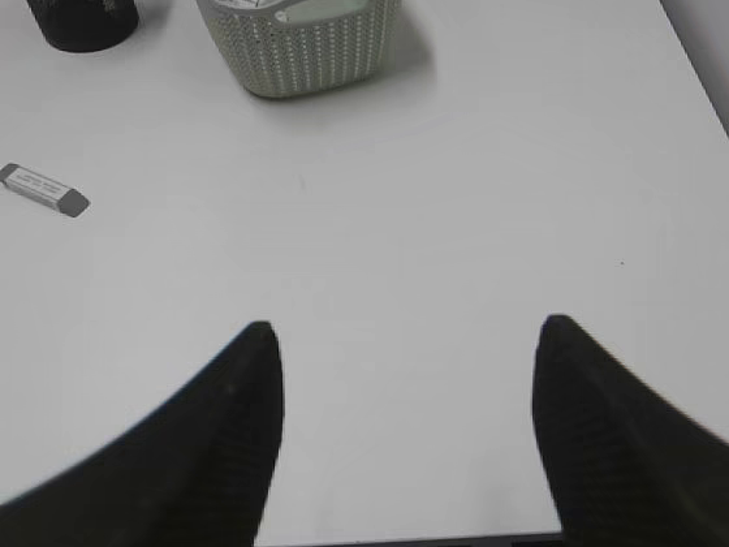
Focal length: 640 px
Question: Where does the eraser sit laterally compared with the fingertips? Reply in plain English.
Answer: 25.3cm to the left, roughly.

Question: Is the eraser beyond where the jaws end up after a 80cm advance along their pointing direction? Write 1 for yes and 0 for no.
Answer: 0

